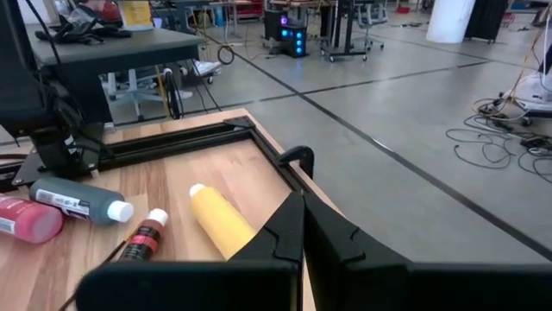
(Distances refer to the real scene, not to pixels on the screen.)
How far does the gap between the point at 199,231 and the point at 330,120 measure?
2.450 metres

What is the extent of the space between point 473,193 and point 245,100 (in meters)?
2.318

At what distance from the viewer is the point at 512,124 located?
103.08 inches

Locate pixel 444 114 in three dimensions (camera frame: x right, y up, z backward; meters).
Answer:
(1.716, 0.434, -2.834)

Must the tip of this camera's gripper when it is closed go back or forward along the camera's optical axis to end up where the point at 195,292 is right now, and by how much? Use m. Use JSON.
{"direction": "back", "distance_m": 0.073}

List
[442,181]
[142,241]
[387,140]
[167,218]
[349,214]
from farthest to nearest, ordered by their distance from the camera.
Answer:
[387,140]
[442,181]
[349,214]
[167,218]
[142,241]

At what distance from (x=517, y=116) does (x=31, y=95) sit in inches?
141.97

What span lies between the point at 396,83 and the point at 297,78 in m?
1.303

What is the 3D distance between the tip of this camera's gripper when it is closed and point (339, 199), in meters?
1.690

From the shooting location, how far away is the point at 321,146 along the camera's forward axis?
90.69 inches

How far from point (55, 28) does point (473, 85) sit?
4.186 metres

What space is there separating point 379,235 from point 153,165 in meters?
1.299

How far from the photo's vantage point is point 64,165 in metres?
0.495

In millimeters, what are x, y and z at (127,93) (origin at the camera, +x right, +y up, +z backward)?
(-1538, 652, -2868)

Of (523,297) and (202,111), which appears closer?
(523,297)

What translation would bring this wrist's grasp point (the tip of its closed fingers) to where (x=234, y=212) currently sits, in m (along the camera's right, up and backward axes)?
(-0.066, -0.055, -0.261)

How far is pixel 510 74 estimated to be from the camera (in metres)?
3.911

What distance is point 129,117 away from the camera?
2750mm

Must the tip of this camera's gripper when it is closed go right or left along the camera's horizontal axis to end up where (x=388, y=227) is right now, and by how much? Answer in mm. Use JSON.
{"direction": "right", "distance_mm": 608}

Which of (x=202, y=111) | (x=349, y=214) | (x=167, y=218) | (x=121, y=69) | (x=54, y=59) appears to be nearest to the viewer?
(x=167, y=218)

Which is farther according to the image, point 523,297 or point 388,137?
point 388,137

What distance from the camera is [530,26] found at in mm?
6033

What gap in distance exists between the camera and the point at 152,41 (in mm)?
909

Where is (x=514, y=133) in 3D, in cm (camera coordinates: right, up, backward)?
(212.5, 21.0, -247.2)

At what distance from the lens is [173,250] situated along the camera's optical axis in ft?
1.224

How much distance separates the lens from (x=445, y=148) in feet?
7.411

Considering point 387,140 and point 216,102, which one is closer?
point 387,140
